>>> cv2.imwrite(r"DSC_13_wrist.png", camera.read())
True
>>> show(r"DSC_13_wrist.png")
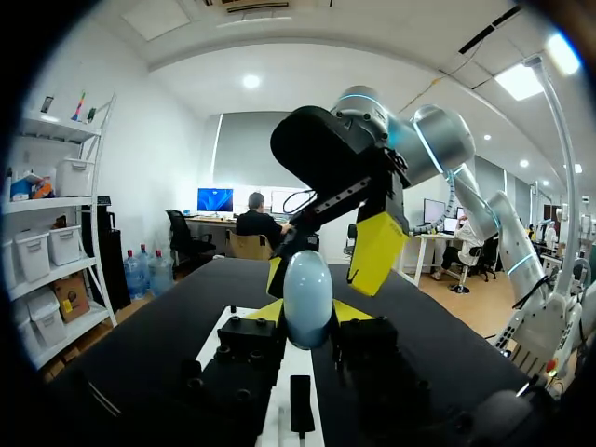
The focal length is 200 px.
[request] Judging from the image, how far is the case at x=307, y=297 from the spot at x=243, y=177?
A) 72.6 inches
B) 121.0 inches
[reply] B)
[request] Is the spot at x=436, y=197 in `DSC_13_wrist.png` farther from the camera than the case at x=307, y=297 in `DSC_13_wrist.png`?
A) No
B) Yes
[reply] B)
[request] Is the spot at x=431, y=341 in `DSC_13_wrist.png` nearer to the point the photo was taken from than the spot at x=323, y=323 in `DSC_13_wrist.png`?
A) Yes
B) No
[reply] B)
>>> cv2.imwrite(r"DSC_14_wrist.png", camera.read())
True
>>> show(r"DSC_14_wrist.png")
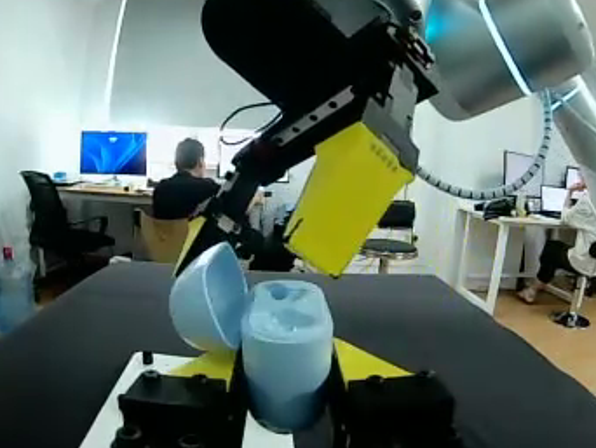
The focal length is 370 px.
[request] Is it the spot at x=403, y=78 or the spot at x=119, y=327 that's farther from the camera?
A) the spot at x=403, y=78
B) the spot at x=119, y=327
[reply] B)
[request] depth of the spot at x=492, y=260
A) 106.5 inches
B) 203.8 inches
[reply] A)
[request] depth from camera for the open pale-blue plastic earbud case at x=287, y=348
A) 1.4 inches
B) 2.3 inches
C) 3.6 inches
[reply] C)
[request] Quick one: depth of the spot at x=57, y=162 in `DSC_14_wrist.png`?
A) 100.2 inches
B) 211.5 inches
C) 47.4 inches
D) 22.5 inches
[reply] A)
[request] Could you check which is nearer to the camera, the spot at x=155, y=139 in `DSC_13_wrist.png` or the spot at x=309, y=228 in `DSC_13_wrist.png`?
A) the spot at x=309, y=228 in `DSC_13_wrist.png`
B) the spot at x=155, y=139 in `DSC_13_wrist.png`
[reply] A)
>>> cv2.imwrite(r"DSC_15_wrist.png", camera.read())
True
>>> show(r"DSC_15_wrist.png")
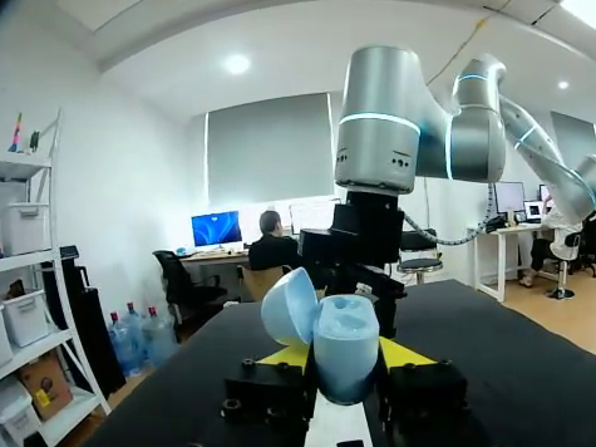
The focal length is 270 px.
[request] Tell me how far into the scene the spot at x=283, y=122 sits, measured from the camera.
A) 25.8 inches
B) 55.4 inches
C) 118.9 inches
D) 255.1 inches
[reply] C)
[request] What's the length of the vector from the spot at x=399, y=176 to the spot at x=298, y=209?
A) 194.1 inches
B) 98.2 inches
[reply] B)
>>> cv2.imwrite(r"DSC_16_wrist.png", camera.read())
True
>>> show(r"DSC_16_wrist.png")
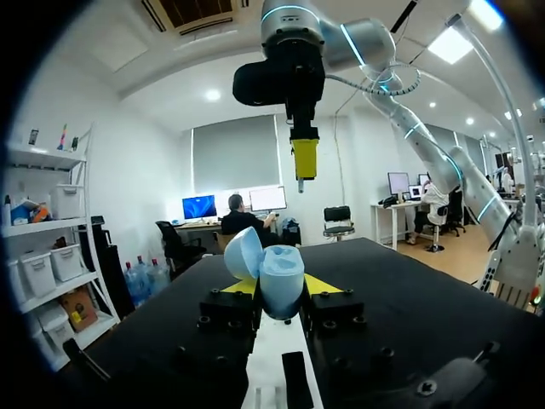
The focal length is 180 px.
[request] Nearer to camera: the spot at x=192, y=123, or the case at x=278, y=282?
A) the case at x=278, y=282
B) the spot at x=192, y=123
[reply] A)
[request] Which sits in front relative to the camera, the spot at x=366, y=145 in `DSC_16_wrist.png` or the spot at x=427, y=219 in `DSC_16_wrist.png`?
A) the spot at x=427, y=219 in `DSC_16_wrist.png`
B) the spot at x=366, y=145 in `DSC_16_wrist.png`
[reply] A)
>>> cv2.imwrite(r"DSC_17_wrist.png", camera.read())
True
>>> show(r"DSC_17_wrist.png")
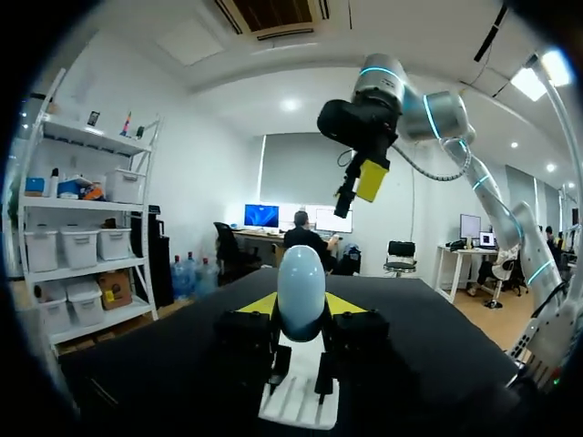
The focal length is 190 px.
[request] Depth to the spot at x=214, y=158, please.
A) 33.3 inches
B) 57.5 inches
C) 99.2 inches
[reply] C)
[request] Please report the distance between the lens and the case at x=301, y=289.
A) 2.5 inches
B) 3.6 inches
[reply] B)
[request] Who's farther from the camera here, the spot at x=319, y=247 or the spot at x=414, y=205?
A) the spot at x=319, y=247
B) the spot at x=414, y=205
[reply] B)
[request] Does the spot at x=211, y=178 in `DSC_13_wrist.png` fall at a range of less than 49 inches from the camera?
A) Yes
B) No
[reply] B)
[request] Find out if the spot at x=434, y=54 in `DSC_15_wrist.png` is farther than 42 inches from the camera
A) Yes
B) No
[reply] A)
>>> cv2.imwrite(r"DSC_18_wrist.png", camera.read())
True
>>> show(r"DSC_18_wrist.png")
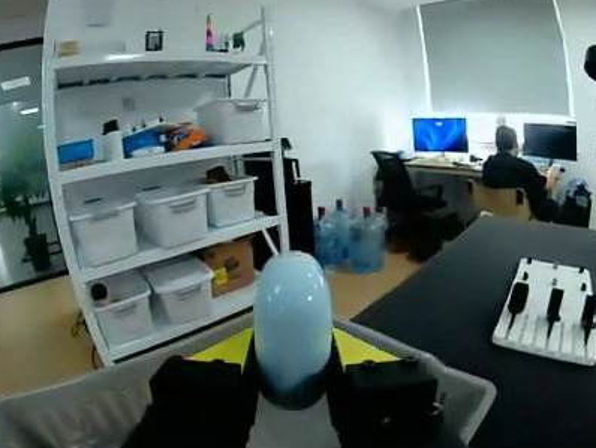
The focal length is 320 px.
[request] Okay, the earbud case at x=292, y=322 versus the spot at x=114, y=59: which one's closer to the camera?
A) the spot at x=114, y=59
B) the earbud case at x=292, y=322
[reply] B)
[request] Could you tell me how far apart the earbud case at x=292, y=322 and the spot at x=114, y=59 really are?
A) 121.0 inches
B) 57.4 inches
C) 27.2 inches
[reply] B)
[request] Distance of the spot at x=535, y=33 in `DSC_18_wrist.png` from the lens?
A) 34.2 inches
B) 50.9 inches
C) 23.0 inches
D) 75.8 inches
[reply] D)
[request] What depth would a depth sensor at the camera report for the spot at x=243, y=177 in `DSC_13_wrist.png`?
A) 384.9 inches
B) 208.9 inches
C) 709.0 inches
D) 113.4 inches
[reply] D)
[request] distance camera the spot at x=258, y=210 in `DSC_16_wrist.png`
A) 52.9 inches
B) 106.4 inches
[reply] B)
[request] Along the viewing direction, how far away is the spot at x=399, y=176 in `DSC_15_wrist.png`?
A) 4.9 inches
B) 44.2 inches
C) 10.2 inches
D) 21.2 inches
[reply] C)
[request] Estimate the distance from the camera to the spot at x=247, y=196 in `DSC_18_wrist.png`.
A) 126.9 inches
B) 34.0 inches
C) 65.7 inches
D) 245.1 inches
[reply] C)
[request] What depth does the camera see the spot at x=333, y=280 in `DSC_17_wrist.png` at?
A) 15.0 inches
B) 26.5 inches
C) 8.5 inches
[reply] B)
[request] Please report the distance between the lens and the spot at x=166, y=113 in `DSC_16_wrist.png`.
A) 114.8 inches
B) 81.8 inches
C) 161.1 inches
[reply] B)
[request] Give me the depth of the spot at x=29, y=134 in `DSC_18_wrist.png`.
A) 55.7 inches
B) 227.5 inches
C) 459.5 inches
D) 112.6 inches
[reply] A)
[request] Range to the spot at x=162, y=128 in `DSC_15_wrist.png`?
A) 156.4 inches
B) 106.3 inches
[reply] B)
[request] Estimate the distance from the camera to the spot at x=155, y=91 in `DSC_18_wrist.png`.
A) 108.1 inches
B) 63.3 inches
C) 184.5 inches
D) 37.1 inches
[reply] B)
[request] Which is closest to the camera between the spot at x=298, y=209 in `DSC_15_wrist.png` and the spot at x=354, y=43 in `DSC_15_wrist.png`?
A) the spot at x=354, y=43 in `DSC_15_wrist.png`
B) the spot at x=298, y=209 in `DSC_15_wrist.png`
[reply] A)
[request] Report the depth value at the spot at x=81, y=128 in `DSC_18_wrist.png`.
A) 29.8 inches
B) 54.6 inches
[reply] B)
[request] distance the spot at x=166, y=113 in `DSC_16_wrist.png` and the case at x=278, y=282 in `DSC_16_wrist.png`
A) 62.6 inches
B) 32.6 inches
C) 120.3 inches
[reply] C)
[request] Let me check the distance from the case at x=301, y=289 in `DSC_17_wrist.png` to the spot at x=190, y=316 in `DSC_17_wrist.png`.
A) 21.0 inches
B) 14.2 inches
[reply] B)
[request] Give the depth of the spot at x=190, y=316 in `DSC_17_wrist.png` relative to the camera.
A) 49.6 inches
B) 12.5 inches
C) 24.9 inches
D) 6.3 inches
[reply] B)
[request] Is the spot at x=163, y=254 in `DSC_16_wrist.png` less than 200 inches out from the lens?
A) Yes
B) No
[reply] A)
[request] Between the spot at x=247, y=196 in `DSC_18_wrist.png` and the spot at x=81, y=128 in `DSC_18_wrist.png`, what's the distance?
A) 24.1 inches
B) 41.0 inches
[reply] B)
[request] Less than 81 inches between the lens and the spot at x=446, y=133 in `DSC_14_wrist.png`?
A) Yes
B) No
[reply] B)
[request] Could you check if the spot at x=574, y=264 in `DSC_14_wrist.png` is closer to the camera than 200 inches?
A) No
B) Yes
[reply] B)
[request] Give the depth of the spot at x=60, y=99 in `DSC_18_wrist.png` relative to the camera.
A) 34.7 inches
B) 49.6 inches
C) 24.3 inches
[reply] B)
